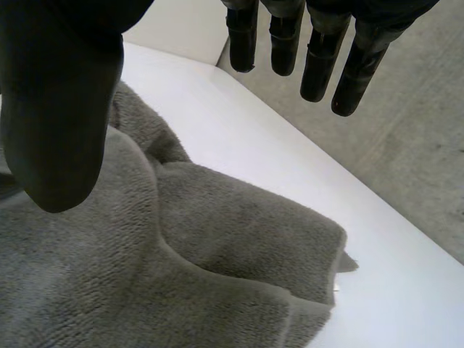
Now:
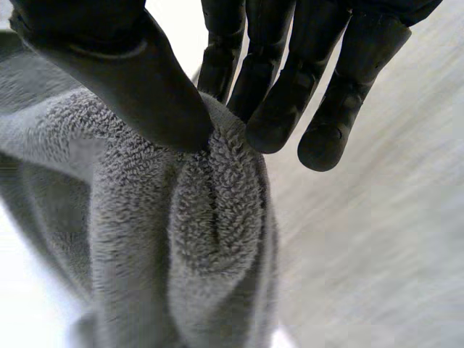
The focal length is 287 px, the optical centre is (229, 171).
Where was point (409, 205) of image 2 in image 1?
out of view
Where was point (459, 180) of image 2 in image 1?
out of view
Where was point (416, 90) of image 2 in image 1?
out of view
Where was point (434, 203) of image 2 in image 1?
out of view
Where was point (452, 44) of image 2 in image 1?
out of view
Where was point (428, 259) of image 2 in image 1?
out of view
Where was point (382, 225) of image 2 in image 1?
out of view
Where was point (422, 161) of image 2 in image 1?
out of view
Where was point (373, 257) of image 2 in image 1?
out of view
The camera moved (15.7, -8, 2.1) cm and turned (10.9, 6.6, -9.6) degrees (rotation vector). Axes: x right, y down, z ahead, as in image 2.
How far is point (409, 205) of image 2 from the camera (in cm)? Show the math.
Same point in image 1: out of view, so can't triangulate
Estimated depth ≈ 50.5 cm
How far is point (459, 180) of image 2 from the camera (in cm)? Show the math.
Same point in image 1: out of view, so can't triangulate
Estimated depth ≈ 47.0 cm
